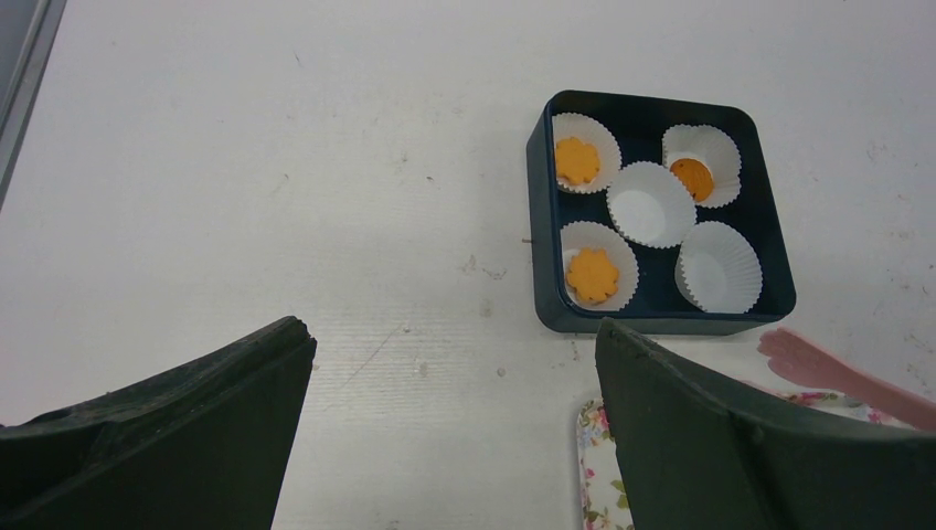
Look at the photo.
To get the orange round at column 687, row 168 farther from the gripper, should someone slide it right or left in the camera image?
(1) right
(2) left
1
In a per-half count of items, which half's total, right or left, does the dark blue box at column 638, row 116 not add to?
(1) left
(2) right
1
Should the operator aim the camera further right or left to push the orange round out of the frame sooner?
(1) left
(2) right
1
